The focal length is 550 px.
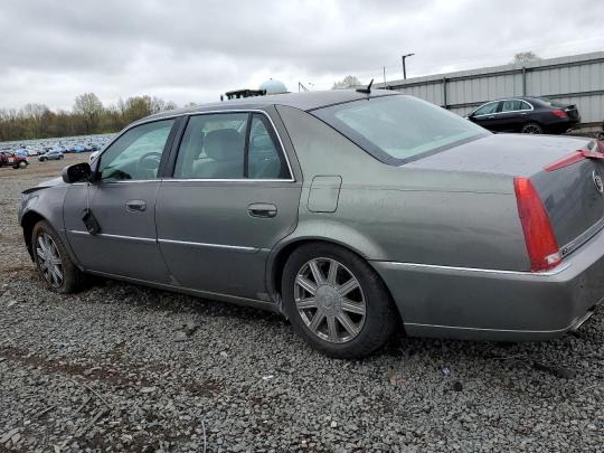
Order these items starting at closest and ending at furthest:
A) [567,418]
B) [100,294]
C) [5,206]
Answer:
[567,418] → [100,294] → [5,206]

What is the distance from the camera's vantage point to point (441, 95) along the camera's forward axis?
82.5 ft

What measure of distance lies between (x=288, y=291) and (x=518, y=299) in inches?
52.2

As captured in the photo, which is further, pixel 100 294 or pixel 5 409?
pixel 100 294

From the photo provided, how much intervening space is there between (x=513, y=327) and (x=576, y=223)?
603 mm

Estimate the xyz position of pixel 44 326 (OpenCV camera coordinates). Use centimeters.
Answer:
(-198, 77, 424)

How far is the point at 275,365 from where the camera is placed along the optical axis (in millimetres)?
3210

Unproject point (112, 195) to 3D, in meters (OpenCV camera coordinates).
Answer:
(-1.45, -0.24, 4.20)

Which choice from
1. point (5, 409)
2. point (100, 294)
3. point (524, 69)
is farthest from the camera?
point (524, 69)

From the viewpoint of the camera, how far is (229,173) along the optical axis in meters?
3.47

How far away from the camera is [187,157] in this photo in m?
3.79

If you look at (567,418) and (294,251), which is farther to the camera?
(294,251)

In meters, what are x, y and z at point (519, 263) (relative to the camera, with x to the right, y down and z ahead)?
(0.96, 0.16, 2.37)

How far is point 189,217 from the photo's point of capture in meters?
3.59

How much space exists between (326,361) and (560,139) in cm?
192

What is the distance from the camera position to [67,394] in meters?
3.11

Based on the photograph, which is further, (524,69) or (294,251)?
(524,69)

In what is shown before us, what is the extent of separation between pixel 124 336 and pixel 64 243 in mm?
1329

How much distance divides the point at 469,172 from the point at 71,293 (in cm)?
383

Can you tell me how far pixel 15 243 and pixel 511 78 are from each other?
20.7m

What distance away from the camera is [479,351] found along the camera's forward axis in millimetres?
3113

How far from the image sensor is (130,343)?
3.74m

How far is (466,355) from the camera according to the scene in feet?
10.2
